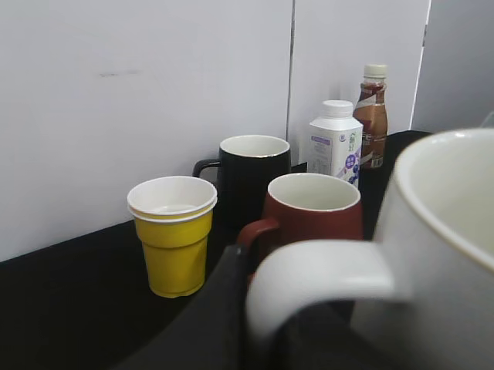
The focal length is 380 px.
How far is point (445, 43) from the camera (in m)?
0.791
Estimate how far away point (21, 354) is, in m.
0.259
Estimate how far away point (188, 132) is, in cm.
46.8
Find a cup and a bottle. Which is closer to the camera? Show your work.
Cup: at (179, 238), depth: about 29.9 cm
Bottle: at (335, 132), depth: about 48.4 cm
Compare the depths: 29.9 < 48.4
Answer: cup
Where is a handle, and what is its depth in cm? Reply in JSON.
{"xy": [204, 163], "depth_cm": 43.5}
